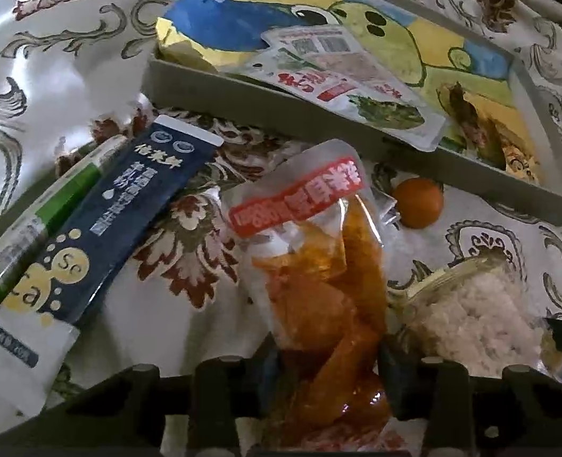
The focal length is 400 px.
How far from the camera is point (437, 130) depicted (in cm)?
24.7

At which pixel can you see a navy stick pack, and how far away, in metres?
(115, 222), 0.170 metres

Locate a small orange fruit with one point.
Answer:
[416,202]

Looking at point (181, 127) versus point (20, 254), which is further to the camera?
point (181, 127)

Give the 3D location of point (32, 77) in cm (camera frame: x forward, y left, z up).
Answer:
(20.7, 16.3, 9.7)

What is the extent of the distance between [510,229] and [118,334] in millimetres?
259

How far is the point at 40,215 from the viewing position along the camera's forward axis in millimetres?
159

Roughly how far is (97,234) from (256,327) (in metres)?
0.082

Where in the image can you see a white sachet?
(354,94)

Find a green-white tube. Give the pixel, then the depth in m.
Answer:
(30, 233), 0.151 m

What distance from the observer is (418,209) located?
0.243m

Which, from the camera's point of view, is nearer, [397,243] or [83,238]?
[83,238]

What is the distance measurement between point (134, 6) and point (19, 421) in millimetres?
328

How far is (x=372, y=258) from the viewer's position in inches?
5.59

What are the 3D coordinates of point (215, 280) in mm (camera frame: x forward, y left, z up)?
(178, 30, -23)

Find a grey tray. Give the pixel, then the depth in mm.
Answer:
[274, 107], 242 mm

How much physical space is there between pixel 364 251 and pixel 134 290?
0.320 ft

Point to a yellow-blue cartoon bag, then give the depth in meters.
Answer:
(381,25), 0.383 meters

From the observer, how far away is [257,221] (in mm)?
140

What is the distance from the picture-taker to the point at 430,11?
0.391 meters

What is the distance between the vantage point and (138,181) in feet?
0.622

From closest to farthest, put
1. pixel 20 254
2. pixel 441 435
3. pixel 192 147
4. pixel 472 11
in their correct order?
pixel 441 435 → pixel 20 254 → pixel 192 147 → pixel 472 11

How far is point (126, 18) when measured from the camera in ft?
0.944
